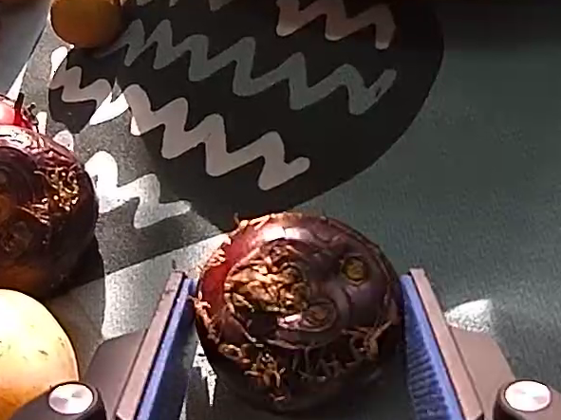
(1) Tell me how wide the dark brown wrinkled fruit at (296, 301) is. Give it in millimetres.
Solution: 40mm
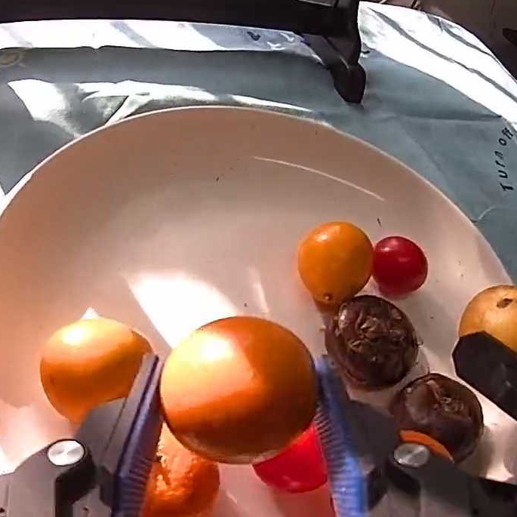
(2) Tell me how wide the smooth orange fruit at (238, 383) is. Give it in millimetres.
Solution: 35mm
